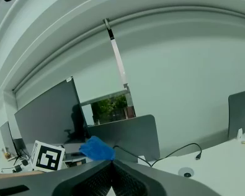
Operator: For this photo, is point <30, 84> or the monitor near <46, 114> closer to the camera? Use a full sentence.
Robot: Checking point <30, 84> against the monitor near <46, 114>, the one with less depth is the monitor near <46, 114>.
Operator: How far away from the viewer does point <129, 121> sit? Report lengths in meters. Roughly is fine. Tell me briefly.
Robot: Along the camera's viewing axis, point <129, 121> is 0.42m out.
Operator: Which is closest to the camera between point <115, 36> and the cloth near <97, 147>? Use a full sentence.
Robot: Point <115, 36> and the cloth near <97, 147> differ in depth, and the closer of them is the cloth near <97, 147>.
